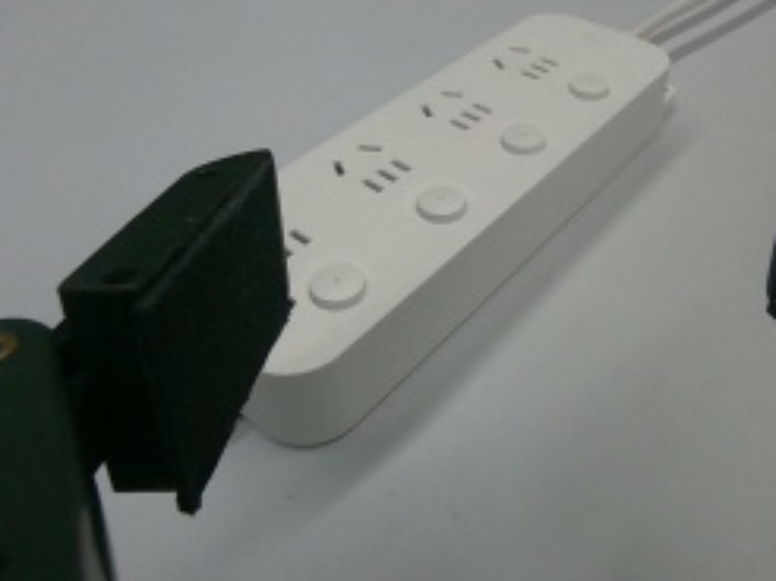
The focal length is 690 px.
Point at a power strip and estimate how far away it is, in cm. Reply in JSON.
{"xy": [433, 194], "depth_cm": 20.6}
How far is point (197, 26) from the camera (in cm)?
36.2
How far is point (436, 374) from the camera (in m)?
0.20
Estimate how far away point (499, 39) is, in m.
0.28
